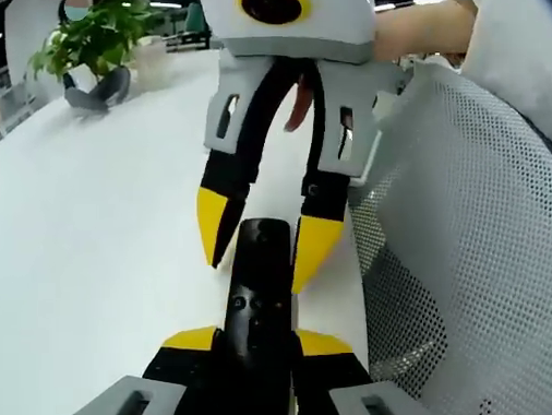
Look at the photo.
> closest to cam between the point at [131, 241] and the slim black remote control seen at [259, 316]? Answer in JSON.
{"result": "slim black remote control seen at [259, 316]"}
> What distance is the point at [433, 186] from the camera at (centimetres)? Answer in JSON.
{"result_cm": 15.6}
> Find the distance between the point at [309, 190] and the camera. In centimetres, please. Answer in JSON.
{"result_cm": 11.2}
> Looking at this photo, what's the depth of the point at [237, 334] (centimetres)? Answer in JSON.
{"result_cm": 10.4}
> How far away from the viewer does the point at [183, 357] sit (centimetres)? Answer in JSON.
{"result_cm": 6.7}
